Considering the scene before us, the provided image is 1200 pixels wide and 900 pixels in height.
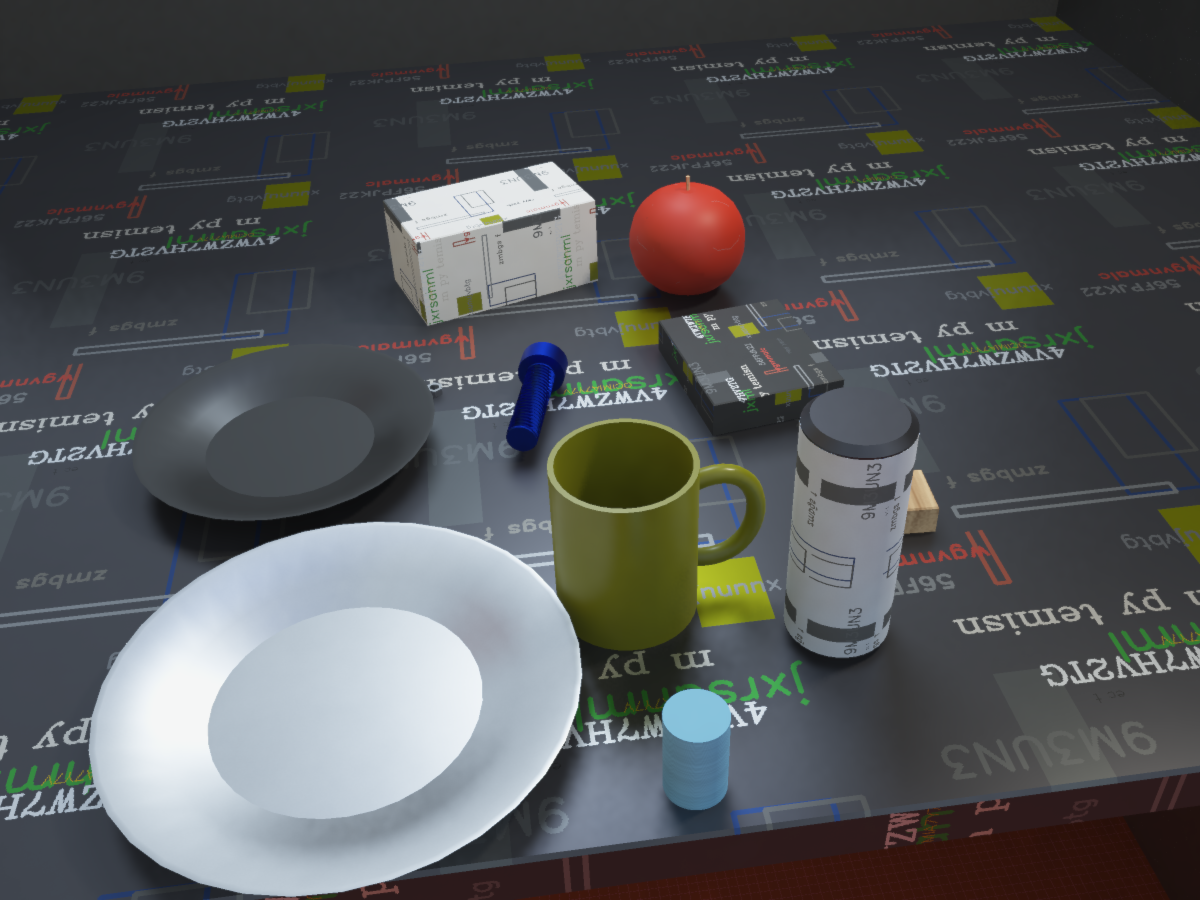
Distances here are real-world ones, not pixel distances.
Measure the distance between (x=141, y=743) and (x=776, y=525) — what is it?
35.0 centimetres

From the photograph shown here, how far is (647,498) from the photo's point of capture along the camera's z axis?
64.5cm

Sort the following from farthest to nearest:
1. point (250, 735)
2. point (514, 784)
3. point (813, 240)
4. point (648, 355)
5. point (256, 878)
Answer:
point (813, 240) > point (648, 355) > point (250, 735) > point (514, 784) > point (256, 878)

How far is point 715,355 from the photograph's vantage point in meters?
0.79

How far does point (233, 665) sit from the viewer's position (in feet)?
2.01

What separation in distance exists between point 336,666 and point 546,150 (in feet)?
2.10

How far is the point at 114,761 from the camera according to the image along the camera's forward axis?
548mm

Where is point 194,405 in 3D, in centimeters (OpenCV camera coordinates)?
(-26.1, -2.9, 78.0)

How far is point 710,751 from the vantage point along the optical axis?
20.30 inches

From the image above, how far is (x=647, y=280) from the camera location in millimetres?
885

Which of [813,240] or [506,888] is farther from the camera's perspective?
[813,240]

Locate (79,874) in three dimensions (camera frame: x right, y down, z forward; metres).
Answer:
(-0.225, 0.183, 0.523)

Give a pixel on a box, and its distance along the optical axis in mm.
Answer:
(746, 365), 776 mm

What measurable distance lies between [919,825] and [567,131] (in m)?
0.79

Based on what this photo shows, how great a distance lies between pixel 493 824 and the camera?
20.13 inches

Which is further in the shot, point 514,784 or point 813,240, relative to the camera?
point 813,240

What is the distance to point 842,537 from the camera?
0.55 m

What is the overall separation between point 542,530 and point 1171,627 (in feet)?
1.10

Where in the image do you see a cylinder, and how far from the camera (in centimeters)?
(695,748), 51.3 centimeters
